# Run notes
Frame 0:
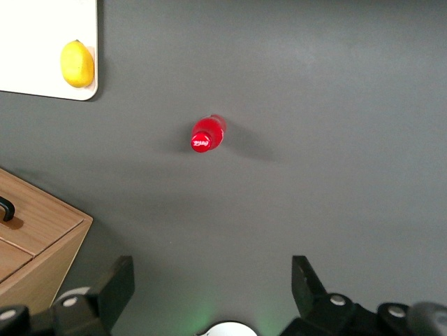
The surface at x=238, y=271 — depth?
0.643 meters

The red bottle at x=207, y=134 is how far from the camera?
0.375 meters

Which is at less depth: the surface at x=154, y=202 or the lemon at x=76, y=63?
The lemon at x=76, y=63

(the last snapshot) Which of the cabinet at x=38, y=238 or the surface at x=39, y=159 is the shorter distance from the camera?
The cabinet at x=38, y=238

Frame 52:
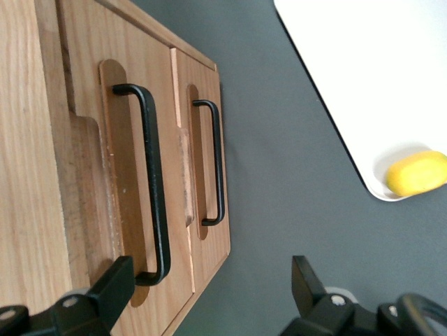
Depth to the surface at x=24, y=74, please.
0.166 meters

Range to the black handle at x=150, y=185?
0.213 meters

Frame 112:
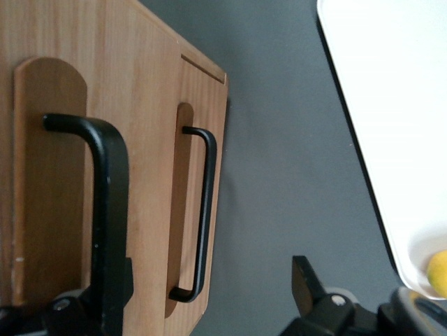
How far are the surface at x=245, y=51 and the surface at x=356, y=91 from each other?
0.148 meters

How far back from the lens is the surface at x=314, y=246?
0.345 meters

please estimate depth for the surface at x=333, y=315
0.086 meters

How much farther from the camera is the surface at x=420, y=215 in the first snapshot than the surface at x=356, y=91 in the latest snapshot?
0.281 meters

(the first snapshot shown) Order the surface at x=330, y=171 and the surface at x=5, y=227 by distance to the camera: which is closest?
The surface at x=5, y=227

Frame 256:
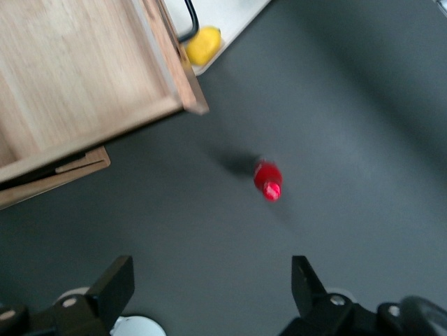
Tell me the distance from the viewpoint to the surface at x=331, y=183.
0.598 meters

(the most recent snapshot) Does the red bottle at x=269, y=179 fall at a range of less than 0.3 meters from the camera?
Nope

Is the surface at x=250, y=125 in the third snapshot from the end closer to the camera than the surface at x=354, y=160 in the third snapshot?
Nope

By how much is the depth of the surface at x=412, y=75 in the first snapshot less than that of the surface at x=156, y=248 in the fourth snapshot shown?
0.141 meters

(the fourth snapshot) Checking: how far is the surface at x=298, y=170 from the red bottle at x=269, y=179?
0.184 meters

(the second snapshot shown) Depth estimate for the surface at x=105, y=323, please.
0.107 meters

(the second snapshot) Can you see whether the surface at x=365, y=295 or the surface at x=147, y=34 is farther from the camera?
The surface at x=365, y=295

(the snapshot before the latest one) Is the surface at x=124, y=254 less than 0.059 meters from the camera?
Nope

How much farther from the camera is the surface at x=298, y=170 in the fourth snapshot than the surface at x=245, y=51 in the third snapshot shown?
0.243 meters

